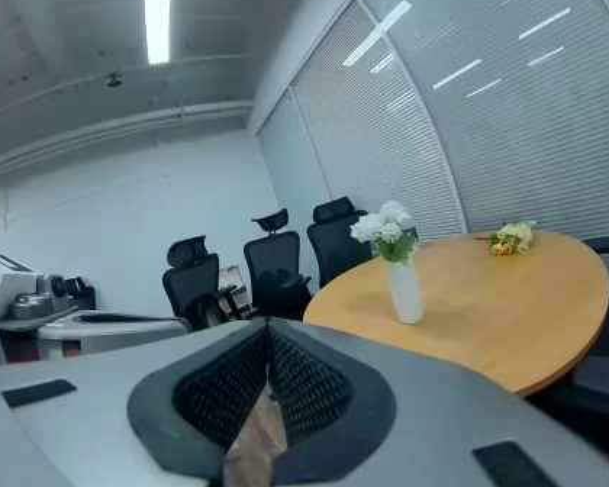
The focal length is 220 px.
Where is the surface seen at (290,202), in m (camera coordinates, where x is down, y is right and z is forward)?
(-0.532, -0.171, 2.798)

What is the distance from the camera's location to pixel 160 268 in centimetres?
248.8

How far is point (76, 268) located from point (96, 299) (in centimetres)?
49.2

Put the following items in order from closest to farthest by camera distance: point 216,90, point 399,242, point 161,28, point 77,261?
point 399,242, point 161,28, point 77,261, point 216,90

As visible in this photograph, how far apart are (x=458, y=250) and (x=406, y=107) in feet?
2.975

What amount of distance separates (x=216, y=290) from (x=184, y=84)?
2.947 m

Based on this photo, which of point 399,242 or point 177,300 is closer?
point 399,242

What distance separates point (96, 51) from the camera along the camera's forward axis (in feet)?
4.426

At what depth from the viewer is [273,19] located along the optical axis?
1.643 m

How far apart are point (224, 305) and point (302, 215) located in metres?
1.614

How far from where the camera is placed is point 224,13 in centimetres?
166.1

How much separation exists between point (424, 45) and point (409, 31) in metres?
0.139

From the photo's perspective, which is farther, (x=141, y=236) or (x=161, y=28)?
(x=141, y=236)

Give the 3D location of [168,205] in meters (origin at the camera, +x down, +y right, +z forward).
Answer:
(-0.478, -1.807, 2.544)

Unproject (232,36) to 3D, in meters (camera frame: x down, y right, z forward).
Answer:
(-2.893, -0.910, 2.143)

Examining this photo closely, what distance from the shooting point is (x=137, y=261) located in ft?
7.698

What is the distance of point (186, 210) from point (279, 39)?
242.1 cm

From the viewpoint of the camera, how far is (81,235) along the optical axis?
199.2 centimetres

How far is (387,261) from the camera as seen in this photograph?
559 millimetres

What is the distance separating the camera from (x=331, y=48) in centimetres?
137.3

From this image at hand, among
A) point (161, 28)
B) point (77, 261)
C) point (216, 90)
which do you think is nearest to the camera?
point (161, 28)

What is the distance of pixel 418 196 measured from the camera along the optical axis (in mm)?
1380

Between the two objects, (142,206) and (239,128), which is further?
(239,128)
